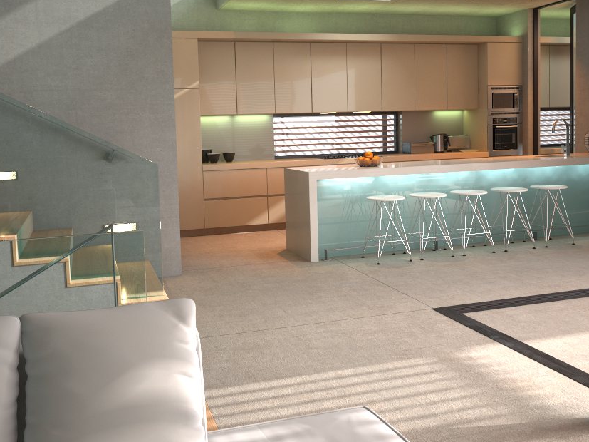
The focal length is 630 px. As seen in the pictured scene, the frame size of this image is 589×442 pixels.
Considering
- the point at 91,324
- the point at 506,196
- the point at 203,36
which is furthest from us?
the point at 203,36

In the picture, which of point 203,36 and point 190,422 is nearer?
point 190,422

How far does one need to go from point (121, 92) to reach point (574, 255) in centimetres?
462

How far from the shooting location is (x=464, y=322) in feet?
14.2

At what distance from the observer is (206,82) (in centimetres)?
797

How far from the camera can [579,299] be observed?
16.0 feet

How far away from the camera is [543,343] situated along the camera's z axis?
13.0ft

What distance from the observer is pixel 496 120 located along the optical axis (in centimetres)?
918

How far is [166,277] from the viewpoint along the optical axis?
5.81 metres

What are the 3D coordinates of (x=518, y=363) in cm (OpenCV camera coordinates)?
(124, 78, 360)

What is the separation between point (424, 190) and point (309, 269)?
5.46ft

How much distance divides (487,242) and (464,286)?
2040 millimetres

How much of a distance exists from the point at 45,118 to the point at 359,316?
2.54 metres

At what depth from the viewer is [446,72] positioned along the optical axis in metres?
9.07

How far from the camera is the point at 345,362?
366cm

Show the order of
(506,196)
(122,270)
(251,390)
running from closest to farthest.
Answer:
1. (122,270)
2. (251,390)
3. (506,196)

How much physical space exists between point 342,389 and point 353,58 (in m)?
6.15

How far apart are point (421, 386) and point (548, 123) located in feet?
27.2

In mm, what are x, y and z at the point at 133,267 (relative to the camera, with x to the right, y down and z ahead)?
(-595, 171, 2329)

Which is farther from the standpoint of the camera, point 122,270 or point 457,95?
point 457,95

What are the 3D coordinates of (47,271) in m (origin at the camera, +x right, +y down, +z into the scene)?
(-0.88, 0.18, 2.23)

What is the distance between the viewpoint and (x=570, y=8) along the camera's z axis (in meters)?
8.99

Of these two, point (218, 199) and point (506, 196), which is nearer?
point (506, 196)
